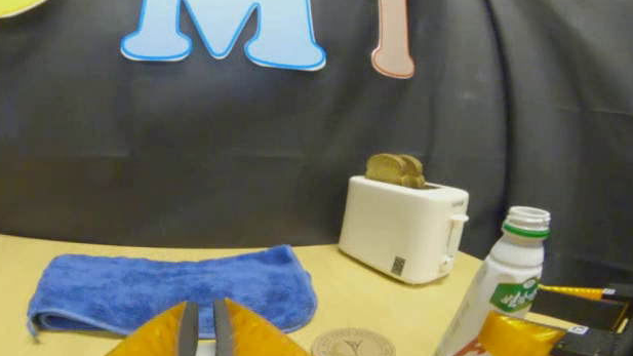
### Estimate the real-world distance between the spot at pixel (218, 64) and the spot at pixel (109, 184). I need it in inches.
12.2 in

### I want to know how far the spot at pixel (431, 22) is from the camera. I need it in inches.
28.7 in

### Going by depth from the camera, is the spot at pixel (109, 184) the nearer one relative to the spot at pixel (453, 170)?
yes

